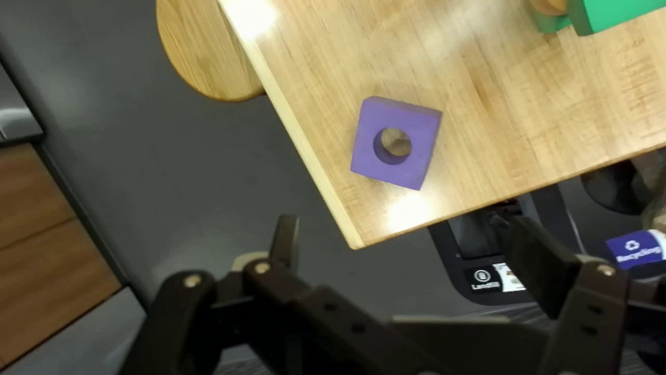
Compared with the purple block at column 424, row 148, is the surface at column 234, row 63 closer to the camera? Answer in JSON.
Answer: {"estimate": false}
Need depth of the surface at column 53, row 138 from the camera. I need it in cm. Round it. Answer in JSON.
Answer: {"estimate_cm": 215}
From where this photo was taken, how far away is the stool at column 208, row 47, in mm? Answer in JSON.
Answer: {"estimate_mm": 840}
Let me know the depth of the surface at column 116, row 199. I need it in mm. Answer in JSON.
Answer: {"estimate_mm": 2131}
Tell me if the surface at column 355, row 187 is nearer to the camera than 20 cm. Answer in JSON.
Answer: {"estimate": false}
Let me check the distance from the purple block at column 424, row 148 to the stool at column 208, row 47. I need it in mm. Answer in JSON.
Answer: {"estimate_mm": 651}
